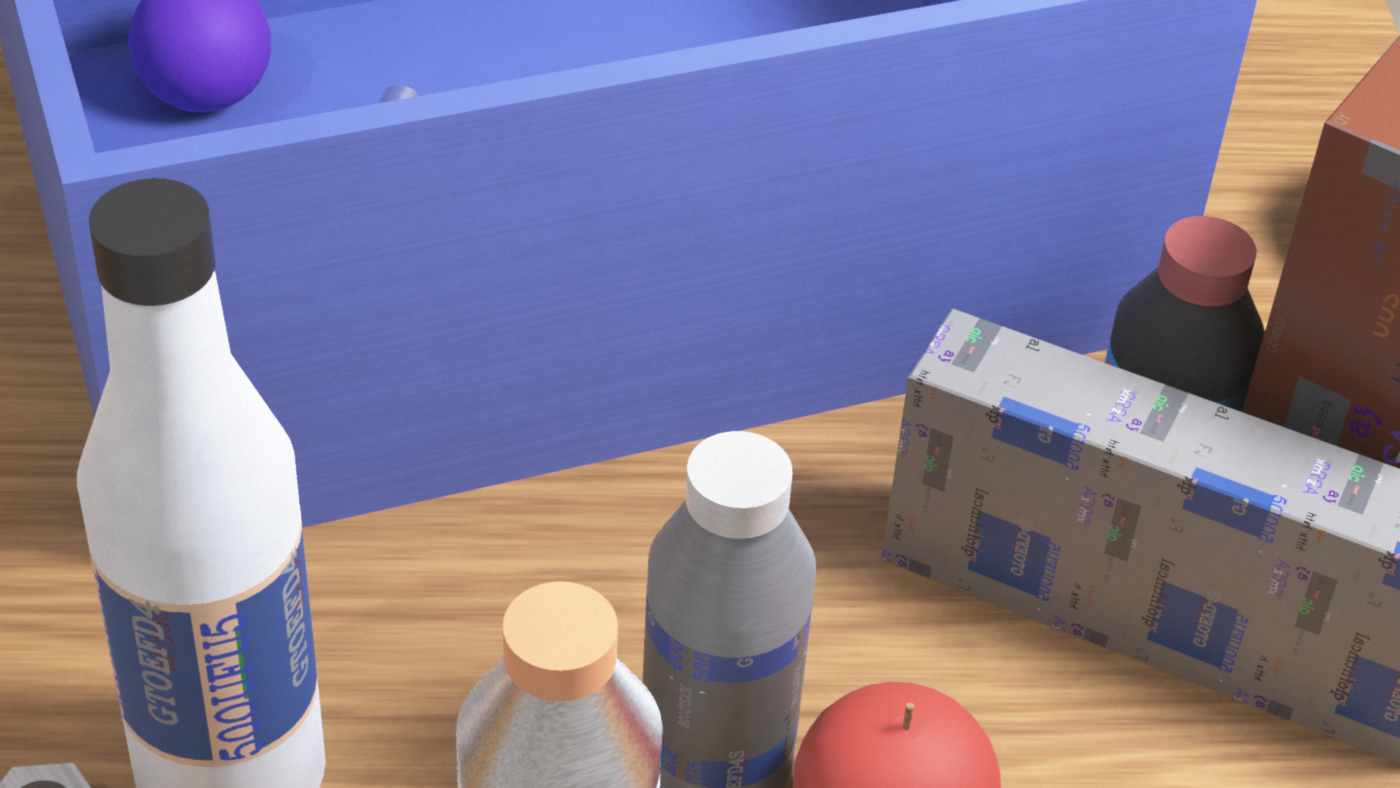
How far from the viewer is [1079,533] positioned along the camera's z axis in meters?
0.81

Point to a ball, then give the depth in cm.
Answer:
(200, 50), 97.5 cm

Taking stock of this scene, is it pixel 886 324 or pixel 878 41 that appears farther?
pixel 886 324

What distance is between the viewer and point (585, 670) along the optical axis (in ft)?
2.09

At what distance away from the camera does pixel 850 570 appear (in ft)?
2.81

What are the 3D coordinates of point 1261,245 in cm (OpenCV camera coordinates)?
(22.5, -6.0, 99.0)

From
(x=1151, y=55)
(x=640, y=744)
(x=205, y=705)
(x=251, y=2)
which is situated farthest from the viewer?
(x=251, y=2)

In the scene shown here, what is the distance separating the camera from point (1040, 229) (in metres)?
0.88

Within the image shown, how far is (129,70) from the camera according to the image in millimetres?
1032

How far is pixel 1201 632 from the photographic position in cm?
81.1

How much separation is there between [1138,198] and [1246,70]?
0.21 metres

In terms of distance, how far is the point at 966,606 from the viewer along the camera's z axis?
84.8cm

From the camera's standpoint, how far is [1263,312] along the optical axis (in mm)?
962

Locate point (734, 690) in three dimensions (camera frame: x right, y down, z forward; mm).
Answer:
(10, 88, 737)

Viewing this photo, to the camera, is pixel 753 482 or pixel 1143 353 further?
pixel 1143 353

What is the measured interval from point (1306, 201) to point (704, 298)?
0.682ft

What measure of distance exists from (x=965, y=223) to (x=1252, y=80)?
258 millimetres

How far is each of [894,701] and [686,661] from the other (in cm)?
6.5
